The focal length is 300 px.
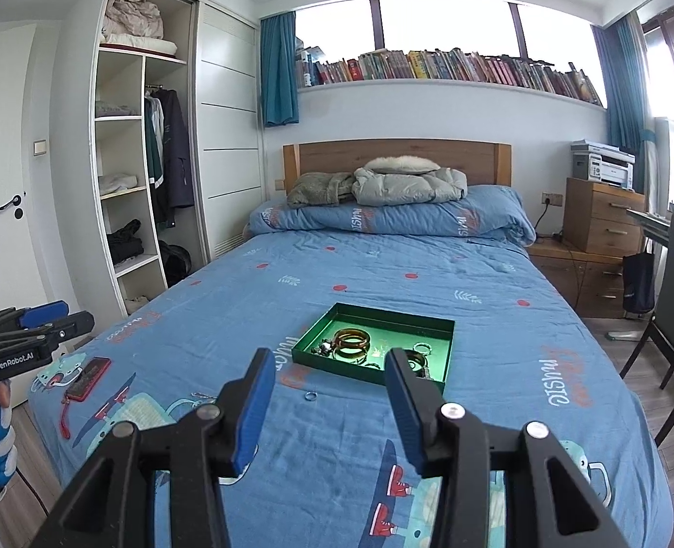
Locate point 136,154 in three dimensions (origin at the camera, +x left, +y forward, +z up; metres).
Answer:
(1.037, 1.197, 0.623)

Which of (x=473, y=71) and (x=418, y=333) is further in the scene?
(x=473, y=71)

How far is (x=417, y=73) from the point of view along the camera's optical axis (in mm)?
1610

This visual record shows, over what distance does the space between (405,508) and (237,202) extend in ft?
6.444

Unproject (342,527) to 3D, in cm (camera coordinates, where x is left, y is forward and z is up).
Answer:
(-0.9, 26.3, -30.7)

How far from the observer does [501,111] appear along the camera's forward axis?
5.001 feet

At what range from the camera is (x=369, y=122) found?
182.2cm

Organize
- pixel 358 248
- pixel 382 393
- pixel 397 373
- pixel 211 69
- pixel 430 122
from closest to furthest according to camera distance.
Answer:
pixel 397 373, pixel 382 393, pixel 358 248, pixel 211 69, pixel 430 122

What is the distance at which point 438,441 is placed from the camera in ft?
0.232

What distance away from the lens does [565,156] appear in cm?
147.0

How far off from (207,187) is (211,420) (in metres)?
1.790

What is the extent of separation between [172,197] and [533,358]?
1.690m

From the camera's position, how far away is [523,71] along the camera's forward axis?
1365 millimetres

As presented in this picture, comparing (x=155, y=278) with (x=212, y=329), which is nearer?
(x=212, y=329)

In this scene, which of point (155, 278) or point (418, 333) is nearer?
point (418, 333)

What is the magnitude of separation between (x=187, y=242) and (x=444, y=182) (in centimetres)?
155.8

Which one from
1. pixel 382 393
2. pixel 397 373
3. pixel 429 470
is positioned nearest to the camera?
pixel 429 470

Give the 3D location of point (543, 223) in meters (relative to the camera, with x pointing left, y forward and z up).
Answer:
(-1.434, 1.689, 0.351)

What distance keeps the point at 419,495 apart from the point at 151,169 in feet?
5.548

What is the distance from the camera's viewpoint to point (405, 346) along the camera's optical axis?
2.000 ft

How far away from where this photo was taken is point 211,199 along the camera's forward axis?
165.8 cm

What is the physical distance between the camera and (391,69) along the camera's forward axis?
1654mm

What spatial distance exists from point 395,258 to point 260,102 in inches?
66.87
